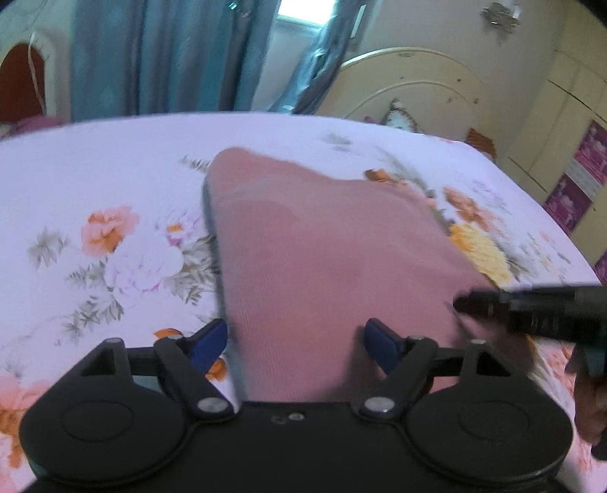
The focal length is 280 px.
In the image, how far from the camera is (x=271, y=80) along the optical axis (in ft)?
3.632

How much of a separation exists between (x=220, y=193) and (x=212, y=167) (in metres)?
0.041

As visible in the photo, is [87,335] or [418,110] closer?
[87,335]

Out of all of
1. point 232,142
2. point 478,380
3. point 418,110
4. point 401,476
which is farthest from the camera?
point 418,110

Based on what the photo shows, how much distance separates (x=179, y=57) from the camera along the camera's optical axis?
835 mm

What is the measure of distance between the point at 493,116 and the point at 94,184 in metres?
2.372

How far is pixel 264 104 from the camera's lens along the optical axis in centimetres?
117.9

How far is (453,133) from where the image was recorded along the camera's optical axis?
1.576 meters

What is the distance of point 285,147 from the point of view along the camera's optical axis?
0.369 metres

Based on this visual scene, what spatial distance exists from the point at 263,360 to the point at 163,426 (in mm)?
94

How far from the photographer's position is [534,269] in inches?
13.98

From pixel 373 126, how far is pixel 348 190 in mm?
360

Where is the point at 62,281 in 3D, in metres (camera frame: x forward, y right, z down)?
(0.162, -0.181, 0.018)

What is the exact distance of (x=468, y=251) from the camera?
0.326 meters

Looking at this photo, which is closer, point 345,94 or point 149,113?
point 149,113

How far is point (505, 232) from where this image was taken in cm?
40.7

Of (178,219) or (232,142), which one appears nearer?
(178,219)

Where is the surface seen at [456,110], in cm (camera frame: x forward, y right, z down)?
(144.9, 105.3, -96.7)

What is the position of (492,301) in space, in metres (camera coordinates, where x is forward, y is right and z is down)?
(0.190, 0.161, 0.036)

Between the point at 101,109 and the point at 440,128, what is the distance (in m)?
1.875

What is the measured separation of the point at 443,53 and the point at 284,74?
967 mm

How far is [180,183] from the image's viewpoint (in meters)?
0.263

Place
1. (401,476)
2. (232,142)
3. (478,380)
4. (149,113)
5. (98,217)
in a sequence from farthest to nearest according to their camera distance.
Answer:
(149,113) > (232,142) > (98,217) > (478,380) > (401,476)
